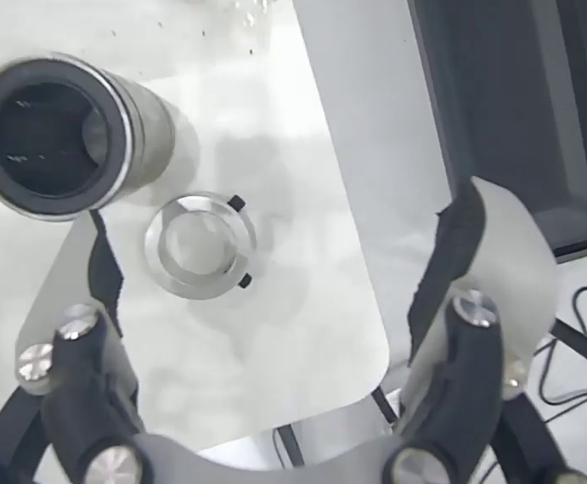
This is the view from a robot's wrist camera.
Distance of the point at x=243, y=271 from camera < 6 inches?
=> no
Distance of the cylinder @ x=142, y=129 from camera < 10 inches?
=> yes
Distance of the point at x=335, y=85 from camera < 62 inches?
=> yes
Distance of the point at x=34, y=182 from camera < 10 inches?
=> yes
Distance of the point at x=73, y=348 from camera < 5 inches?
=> yes
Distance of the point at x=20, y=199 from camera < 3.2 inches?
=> no
